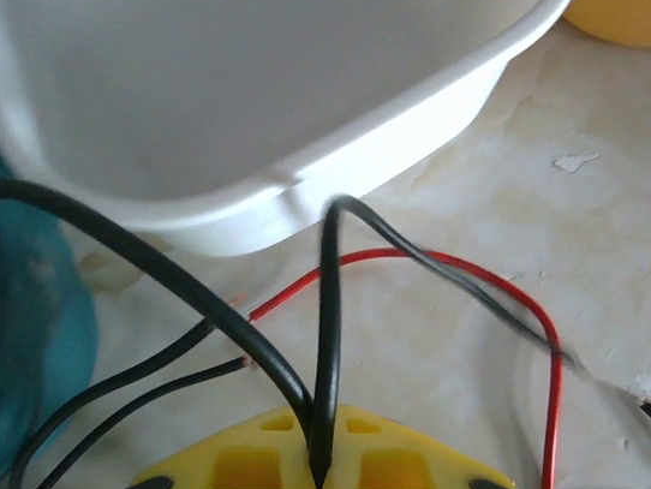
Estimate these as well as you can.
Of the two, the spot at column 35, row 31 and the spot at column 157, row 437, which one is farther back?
The spot at column 35, row 31.
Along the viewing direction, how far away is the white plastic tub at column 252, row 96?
Around 18.5 cm.
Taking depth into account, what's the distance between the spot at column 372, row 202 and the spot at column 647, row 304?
Around 9.5 cm.
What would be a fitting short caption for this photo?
Loose wires beside a container
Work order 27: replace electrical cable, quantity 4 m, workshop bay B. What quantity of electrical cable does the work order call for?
The work order calls for 4 m of electrical cable.
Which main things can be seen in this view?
White tub, black and red wires, yellow gripper, teal object
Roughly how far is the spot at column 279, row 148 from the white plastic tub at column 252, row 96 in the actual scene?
Around 2.6 cm.
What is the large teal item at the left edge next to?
The white tub
